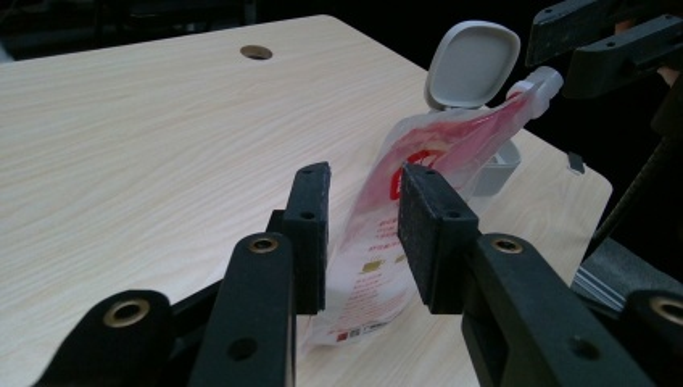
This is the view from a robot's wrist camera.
Q1. The spot at pixel (471, 316) and the spot at pixel (102, 171): which of them is farther from the lens?
A1. spot at pixel (102, 171)

Q2. The spot at pixel (524, 173) and the spot at pixel (575, 250): which of them is farther from the lens?
A2. spot at pixel (524, 173)

Q3. The white flip-top container near (471, 60) and the spot at pixel (253, 278): which of them is farther from the lens?
A3. white flip-top container near (471, 60)

